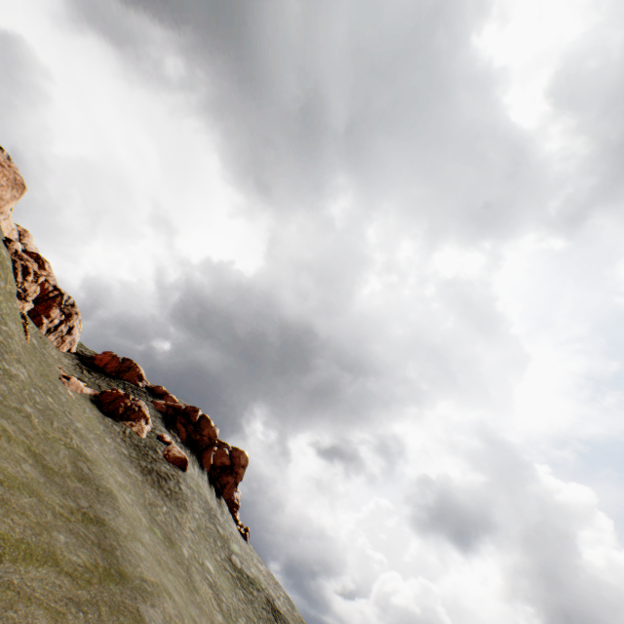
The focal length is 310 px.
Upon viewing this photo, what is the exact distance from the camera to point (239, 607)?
22047mm

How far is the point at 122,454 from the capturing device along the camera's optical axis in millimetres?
25312

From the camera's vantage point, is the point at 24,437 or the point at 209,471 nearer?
the point at 24,437

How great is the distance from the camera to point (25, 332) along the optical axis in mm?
26203

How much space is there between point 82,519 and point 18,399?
8.09 m

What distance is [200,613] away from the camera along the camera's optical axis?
16000 mm

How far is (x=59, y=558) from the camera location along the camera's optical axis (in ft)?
32.0

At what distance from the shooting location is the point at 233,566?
26453 millimetres

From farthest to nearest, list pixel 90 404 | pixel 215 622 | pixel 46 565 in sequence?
pixel 90 404
pixel 215 622
pixel 46 565

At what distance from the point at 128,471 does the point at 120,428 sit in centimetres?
759

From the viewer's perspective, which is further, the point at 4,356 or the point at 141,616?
the point at 4,356

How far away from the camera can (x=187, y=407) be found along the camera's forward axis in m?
43.2

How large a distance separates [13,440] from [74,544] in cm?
545

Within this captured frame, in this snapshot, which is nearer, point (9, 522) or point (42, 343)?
point (9, 522)

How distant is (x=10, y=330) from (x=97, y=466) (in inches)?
462

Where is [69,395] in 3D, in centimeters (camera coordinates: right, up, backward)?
(-2065, -711, -2659)

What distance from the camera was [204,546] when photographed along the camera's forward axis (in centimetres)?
2441

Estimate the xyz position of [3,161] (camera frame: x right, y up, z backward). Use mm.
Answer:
(-35081, 17125, -35469)

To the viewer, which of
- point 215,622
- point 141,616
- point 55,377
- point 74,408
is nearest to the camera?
point 141,616

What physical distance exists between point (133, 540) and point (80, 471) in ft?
15.4

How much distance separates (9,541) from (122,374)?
129 feet

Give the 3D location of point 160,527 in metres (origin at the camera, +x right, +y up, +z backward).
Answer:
(-9.84, -14.02, -20.25)

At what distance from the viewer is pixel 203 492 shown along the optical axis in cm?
3222
